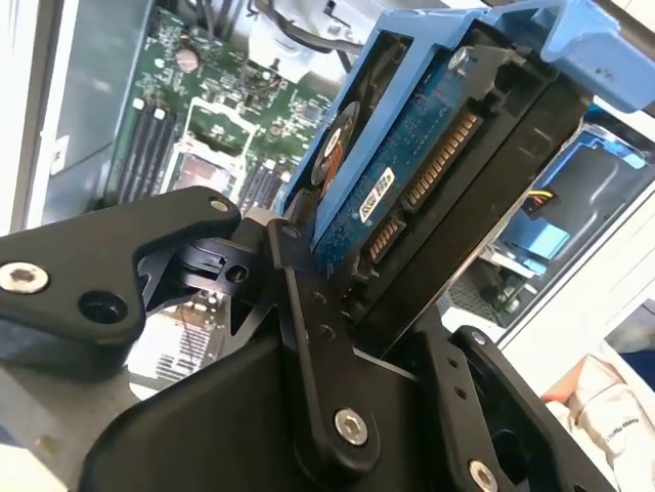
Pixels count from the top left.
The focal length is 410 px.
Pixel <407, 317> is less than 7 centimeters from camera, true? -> no
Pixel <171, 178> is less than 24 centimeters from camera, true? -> no
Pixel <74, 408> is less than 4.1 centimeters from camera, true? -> no
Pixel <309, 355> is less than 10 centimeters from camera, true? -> yes
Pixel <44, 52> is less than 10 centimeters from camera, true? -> no
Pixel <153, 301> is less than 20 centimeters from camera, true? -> yes
